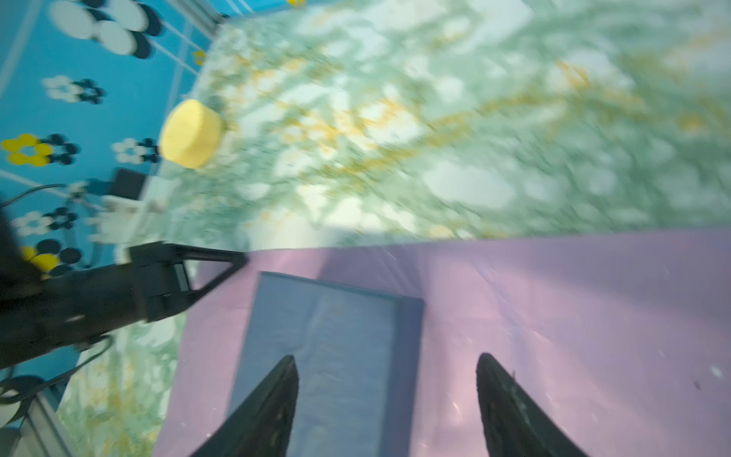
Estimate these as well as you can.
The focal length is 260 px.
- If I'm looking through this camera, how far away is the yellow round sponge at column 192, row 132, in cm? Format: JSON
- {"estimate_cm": 39.1}
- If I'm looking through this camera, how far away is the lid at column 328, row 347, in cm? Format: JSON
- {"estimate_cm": 17.5}
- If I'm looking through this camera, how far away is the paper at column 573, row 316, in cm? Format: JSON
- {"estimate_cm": 18.8}
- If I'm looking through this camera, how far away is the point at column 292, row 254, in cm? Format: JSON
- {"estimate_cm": 30.2}
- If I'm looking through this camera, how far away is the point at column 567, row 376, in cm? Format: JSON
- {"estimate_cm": 18.1}
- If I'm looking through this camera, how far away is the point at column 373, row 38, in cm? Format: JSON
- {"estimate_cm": 33.8}
